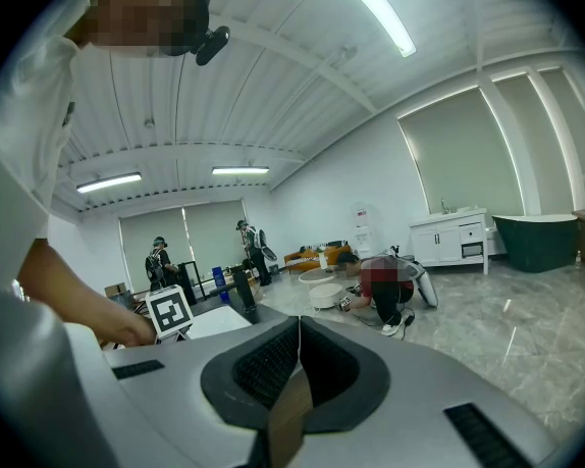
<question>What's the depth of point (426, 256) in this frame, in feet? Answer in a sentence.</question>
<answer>Relative to the camera, point (426, 256) sits at a depth of 5.4 ft.</answer>
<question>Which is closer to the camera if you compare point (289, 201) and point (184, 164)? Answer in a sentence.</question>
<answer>From the camera's viewpoint, the closer of point (289, 201) and point (184, 164) is point (184, 164).</answer>
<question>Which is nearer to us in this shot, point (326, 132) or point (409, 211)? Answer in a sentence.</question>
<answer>Comparing point (326, 132) and point (409, 211), the smaller distance from the camera belongs to point (409, 211).</answer>
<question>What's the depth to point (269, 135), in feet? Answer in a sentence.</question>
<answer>The depth of point (269, 135) is 8.5 ft.</answer>
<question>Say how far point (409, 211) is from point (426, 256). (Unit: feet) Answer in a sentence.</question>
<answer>The estimated distance from point (426, 256) to point (409, 211) is 2.9 ft.</answer>
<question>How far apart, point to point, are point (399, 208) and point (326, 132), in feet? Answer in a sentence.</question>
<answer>The segment joining point (399, 208) and point (326, 132) has a length of 6.8 ft.</answer>
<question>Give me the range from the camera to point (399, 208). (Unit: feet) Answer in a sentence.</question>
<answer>In this image, the depth of point (399, 208) is roughly 7.6 ft.</answer>
